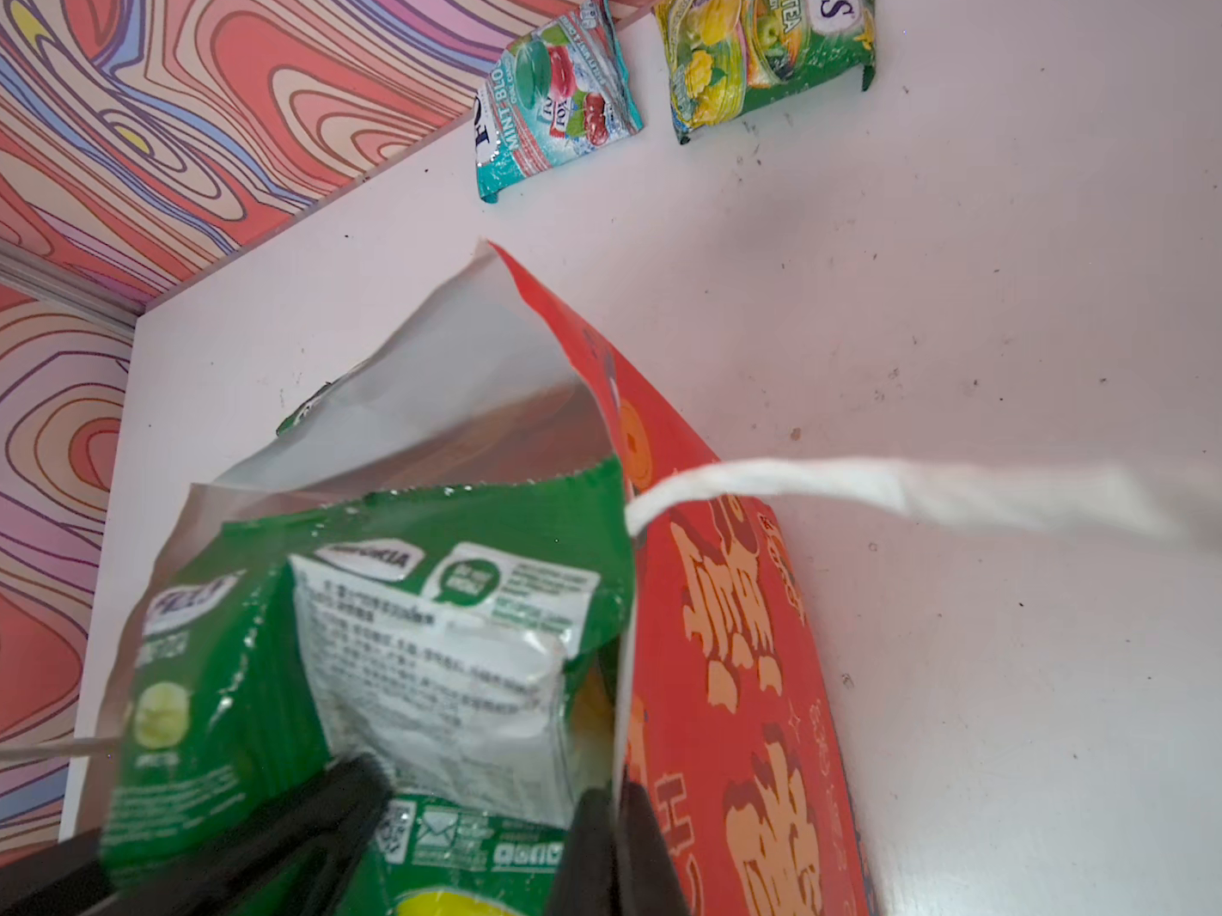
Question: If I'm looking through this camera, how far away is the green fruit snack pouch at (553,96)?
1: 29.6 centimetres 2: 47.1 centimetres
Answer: 2

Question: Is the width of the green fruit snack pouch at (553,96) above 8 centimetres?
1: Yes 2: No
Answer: 1

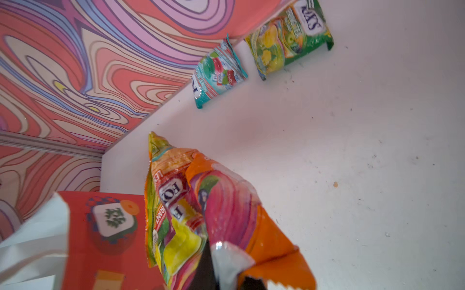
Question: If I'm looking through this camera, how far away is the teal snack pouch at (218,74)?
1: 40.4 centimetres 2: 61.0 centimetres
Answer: 1

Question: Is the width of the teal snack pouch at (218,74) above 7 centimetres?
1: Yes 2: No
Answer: 1

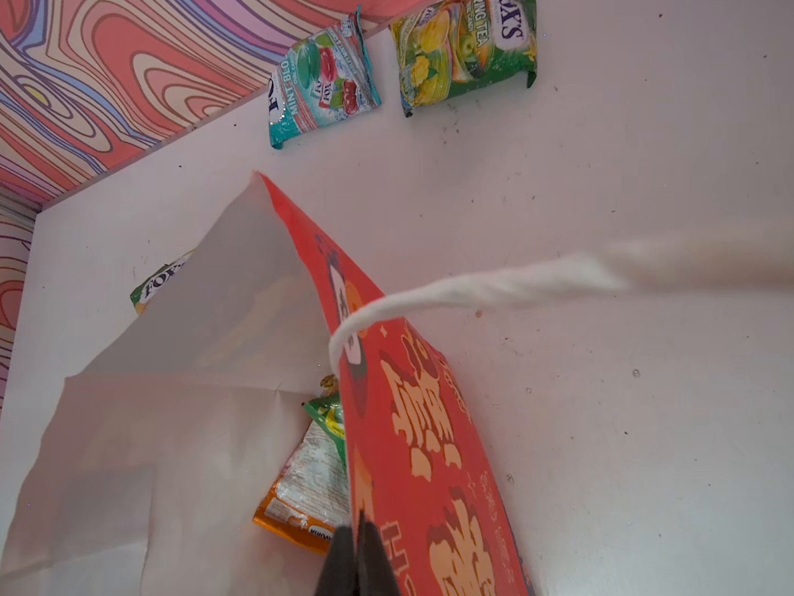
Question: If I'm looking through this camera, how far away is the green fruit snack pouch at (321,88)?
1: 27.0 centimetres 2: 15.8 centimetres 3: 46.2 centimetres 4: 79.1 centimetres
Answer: 3

